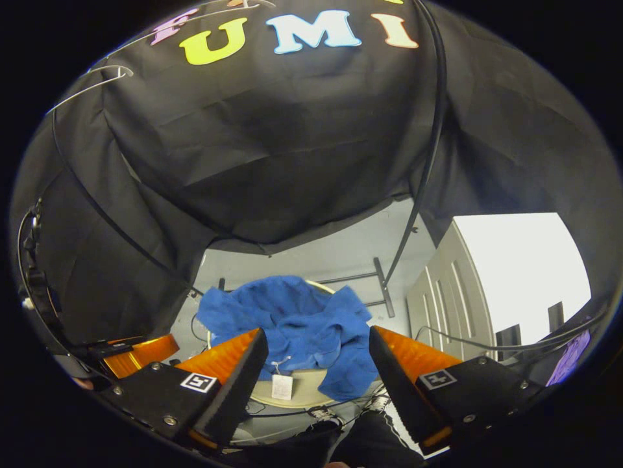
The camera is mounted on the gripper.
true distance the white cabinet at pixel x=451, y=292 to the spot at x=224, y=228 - 104 cm
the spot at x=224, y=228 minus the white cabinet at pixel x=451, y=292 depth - 64 cm
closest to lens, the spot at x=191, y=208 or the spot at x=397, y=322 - The spot at x=397, y=322
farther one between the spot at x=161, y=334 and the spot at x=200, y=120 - The spot at x=161, y=334
